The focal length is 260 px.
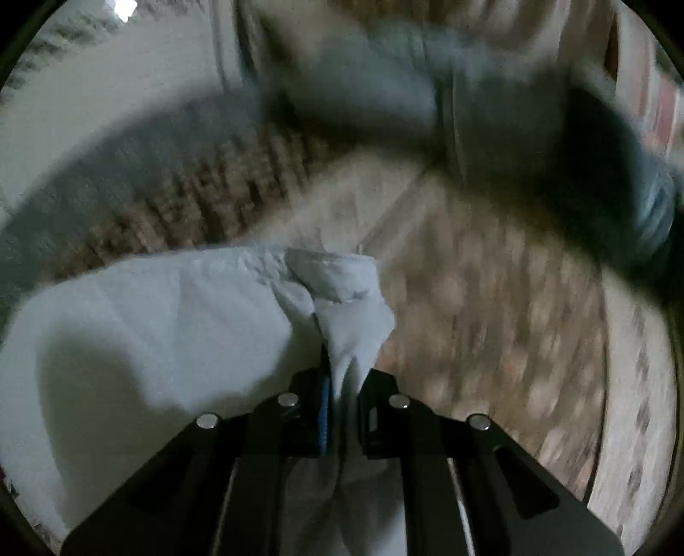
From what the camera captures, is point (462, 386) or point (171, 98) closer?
point (462, 386)

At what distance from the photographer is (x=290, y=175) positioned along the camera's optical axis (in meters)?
0.54

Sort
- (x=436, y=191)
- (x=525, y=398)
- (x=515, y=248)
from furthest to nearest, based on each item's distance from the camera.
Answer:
(x=436, y=191) → (x=515, y=248) → (x=525, y=398)

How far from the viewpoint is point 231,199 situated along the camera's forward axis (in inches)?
19.48

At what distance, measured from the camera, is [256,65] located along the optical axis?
92.1 centimetres

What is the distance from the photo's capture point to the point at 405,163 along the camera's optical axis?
0.58 metres

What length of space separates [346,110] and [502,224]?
1.606ft

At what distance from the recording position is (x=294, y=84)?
680mm

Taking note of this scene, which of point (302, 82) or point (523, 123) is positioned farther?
point (302, 82)

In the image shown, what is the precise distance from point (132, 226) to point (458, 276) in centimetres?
67.0

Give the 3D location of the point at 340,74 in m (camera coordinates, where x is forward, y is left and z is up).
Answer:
(0.567, 0.007, 0.574)

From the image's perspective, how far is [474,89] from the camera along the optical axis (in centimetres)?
45.5

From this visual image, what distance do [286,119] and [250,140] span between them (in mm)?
199

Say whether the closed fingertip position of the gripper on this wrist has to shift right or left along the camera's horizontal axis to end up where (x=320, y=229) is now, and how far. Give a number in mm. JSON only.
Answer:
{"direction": "left", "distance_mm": 37}

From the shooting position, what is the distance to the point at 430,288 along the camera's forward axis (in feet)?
1.09

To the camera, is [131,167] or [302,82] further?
[302,82]

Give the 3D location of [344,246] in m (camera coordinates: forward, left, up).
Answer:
(0.391, -0.001, 0.052)

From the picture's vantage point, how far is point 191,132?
59.8 centimetres

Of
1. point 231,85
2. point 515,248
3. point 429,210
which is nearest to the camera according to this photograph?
point 515,248

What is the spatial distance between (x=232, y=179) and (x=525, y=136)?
694 mm

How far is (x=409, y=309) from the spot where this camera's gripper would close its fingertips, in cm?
20.0

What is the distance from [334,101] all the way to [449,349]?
67.5 centimetres

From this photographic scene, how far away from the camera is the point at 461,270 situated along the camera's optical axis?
35.1 cm

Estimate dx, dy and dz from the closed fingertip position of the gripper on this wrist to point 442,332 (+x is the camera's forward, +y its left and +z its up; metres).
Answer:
(0.158, -0.114, -0.023)

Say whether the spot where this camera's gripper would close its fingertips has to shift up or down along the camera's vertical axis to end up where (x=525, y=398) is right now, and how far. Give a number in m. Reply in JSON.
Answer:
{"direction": "down", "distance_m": 0.094}

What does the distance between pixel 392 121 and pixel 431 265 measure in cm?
42.2

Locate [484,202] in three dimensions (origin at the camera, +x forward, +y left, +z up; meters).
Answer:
(0.473, -0.292, 0.162)
